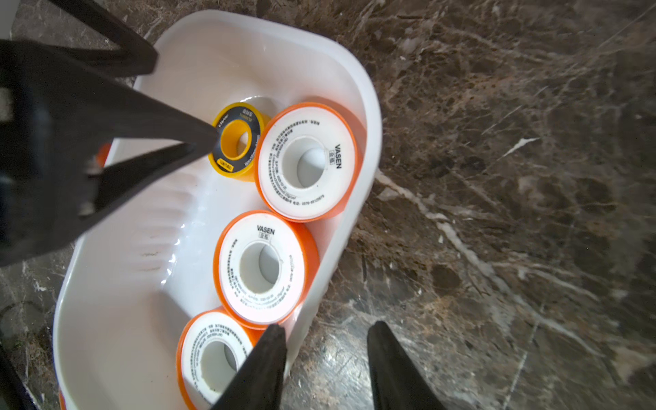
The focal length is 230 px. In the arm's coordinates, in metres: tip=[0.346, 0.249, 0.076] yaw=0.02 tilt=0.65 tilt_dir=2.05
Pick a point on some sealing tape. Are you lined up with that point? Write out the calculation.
Sealing tape: pixel (265, 254)
Where the gripper would land if lowered straight down: (358, 295)
Offset right in the image: about -0.064 m
Offset up in the image: about 0.024 m
Image right, in the arm's axes = (cos(yaw), sin(yaw)) = (cos(0.02), sin(0.02)) = (1.000, 0.020)
Image up, in the arm's axes = (-sin(yaw), cos(yaw)) = (-0.020, 1.000)
Move = offset right * image right + offset up * image up = -0.064 * (1.000, 0.020) + 0.024 * (-0.020, 1.000) = (-0.064, 0.023) m
Goal = tip + move = (0.346, 0.249) + (-0.064, 0.023) = (0.282, 0.272) m
Length of the move = sqrt((-0.064)^2 + 0.023^2) = 0.068 m
Lined up (within 0.02 m)? 0.068 >= 0.02, so no
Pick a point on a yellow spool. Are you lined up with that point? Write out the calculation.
Yellow spool: pixel (240, 120)
Where the gripper would land if lowered straight down: (358, 295)
Offset right in the image: about -0.085 m
Offset up in the image: about 0.117 m
Image right, in the arm's axes = (cos(yaw), sin(yaw)) = (cos(0.02), sin(0.02)) = (1.000, 0.020)
Image up, in the arm's axes = (-sin(yaw), cos(yaw)) = (-0.020, 1.000)
Move = offset right * image right + offset up * image up = -0.085 * (1.000, 0.020) + 0.117 * (-0.020, 1.000) = (-0.087, 0.115) m
Goal = tip + move = (0.346, 0.249) + (-0.087, 0.115) = (0.259, 0.364) m
Length of the move = sqrt((-0.087)^2 + 0.115^2) = 0.144 m
Lined up (within 0.02 m)? 0.144 >= 0.02, so no
